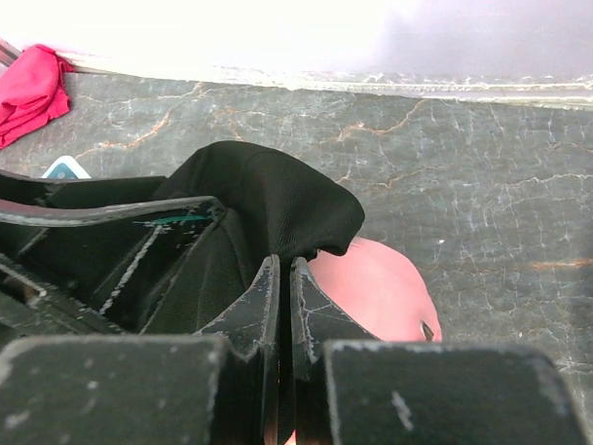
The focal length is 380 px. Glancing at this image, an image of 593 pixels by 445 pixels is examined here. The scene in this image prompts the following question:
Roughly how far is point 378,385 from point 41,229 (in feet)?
0.495

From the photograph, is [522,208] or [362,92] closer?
[522,208]

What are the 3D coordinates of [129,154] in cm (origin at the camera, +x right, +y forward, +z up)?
(-23.6, 53.6, 9.7)

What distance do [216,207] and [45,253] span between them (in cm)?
7.8

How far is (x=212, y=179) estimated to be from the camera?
20.8 cm

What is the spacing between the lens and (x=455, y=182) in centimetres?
39.3

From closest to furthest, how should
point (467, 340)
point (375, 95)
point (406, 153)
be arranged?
1. point (467, 340)
2. point (406, 153)
3. point (375, 95)

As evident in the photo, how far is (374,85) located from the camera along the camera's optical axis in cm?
43.9

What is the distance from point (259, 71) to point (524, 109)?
0.998 ft

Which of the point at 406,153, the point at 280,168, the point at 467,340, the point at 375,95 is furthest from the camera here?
the point at 375,95

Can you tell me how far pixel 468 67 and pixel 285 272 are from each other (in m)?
0.355

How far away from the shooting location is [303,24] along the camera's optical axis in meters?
0.383

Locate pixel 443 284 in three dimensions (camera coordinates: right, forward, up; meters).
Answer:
(0.142, 0.368, -0.060)

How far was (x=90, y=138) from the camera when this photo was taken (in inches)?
22.47

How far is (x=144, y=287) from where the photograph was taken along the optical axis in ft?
0.578

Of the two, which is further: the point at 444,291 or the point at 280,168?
the point at 444,291

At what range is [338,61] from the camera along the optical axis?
1.382ft

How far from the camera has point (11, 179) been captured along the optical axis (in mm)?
199

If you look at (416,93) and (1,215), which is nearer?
(1,215)

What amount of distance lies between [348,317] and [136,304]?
12.0 cm

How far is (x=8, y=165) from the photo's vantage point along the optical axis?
1.999 ft

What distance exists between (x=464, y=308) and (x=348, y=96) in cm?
27.2

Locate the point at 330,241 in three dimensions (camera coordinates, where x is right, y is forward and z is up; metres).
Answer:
(0.014, 0.161, -0.008)
